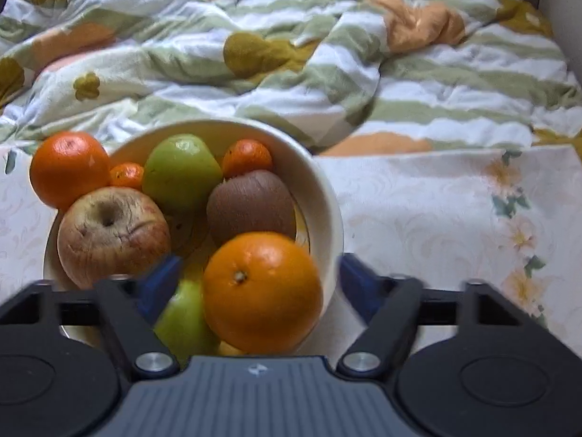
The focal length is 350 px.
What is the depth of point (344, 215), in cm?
23.1
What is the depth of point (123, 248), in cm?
17.0
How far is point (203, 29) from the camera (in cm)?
66.4
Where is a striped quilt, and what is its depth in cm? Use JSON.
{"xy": [358, 56], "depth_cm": 54.9}
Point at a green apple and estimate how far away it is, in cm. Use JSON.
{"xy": [181, 172], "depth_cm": 21.1}
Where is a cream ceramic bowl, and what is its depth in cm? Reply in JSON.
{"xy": [310, 189], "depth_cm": 21.4}
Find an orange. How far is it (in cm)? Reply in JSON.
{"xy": [263, 289], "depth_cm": 13.9}
